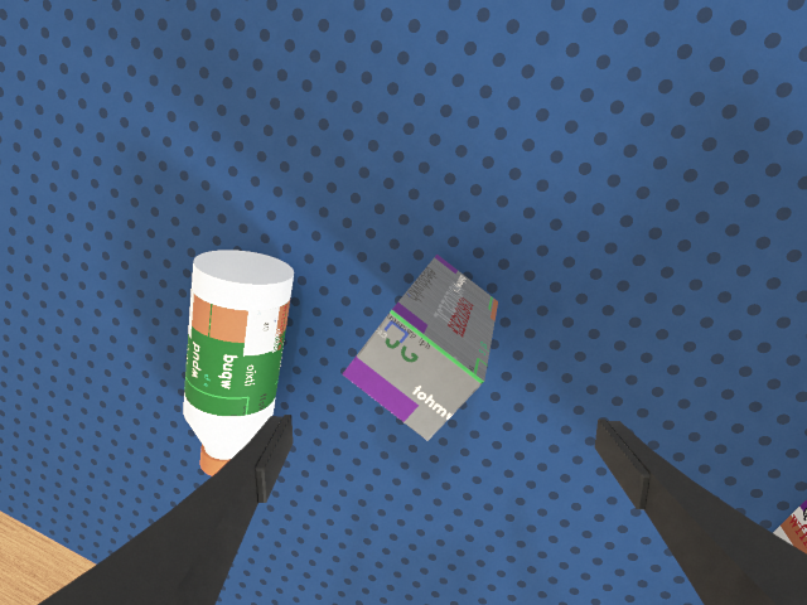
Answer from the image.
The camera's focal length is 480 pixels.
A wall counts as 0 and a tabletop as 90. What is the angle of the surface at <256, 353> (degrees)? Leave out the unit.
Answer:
37
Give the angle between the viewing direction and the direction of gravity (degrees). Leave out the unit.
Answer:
23
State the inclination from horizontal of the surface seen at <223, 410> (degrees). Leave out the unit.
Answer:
23
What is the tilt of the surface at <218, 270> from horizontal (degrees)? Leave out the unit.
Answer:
90
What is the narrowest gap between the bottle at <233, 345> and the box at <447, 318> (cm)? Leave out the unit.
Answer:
6.0
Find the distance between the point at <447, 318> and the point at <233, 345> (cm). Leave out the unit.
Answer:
12.5
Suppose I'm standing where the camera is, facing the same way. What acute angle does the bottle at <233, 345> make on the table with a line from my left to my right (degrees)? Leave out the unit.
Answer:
77
